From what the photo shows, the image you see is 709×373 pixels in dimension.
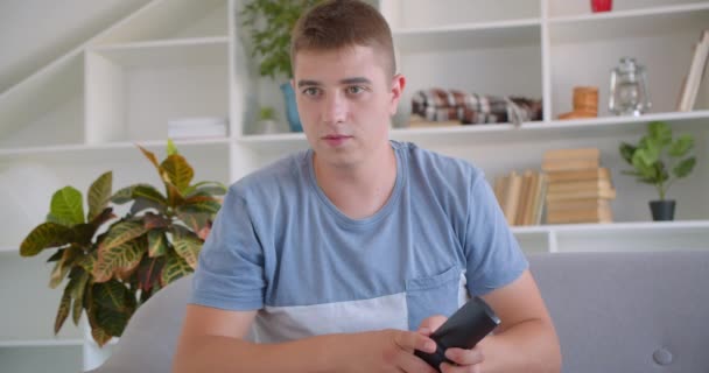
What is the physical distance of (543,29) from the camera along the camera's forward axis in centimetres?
316

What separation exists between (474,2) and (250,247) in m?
2.47

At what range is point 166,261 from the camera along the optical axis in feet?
8.36

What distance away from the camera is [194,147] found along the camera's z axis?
352 cm

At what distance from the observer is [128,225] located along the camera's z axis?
2557 millimetres

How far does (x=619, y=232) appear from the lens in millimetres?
3309

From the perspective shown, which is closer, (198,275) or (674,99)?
(198,275)

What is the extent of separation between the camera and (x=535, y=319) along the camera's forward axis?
1.37 meters

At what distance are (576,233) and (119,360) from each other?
222 cm

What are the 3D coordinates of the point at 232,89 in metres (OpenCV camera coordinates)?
(-0.52, -0.41, 3.39)

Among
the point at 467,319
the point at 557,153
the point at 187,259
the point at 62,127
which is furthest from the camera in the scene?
the point at 62,127

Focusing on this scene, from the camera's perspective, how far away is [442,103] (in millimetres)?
3291

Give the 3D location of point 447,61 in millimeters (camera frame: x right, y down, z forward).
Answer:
(415, -561, 3559)

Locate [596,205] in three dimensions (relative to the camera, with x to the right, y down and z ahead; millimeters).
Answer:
(957, 76, 3145)

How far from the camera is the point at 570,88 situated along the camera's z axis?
11.3 ft

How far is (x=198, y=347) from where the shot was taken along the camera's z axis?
4.26 ft

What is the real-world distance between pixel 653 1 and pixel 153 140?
2.31 metres

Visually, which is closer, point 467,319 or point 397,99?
point 467,319

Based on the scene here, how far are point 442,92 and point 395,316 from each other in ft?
6.65

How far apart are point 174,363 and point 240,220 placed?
0.87 feet

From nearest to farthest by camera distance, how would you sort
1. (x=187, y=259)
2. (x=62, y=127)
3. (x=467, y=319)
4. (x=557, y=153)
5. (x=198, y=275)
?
(x=467, y=319), (x=198, y=275), (x=187, y=259), (x=557, y=153), (x=62, y=127)

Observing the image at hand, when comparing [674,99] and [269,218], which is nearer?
[269,218]

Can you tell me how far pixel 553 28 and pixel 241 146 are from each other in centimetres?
139
